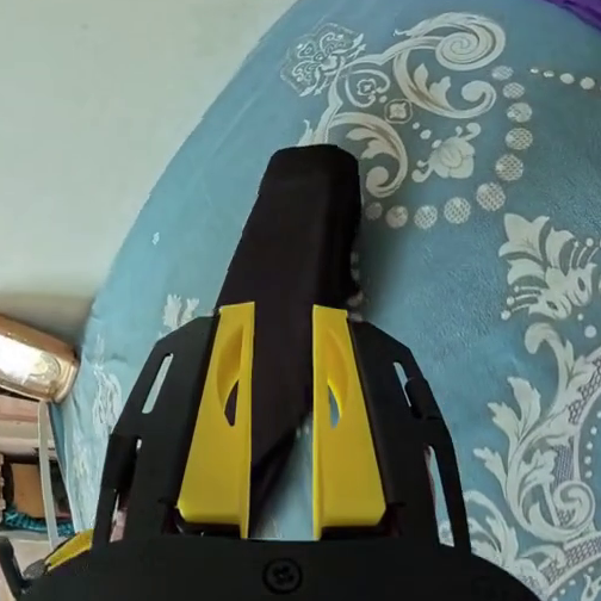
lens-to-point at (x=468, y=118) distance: 19.0 centimetres
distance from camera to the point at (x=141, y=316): 49.5 centimetres
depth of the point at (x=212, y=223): 38.1 centimetres
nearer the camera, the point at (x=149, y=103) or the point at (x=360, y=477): the point at (x=360, y=477)
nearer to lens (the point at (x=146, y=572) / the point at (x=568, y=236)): the point at (x=146, y=572)
